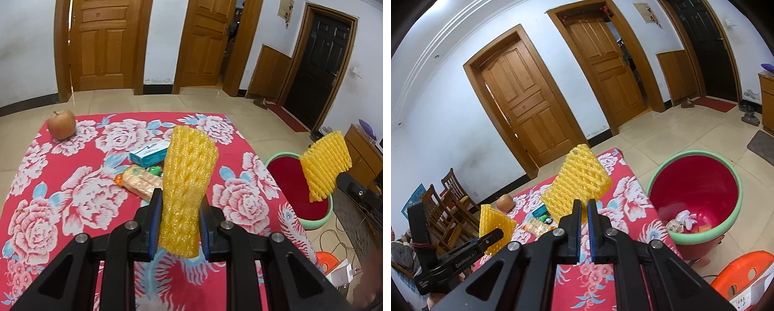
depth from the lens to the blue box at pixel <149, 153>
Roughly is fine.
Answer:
about 27 centimetres
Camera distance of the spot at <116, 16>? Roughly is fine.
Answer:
about 117 centimetres
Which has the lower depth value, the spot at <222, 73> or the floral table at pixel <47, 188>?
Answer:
the floral table at pixel <47, 188>
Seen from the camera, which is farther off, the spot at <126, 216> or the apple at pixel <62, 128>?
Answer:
the apple at pixel <62, 128>
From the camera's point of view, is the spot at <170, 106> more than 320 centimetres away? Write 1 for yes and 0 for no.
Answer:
0
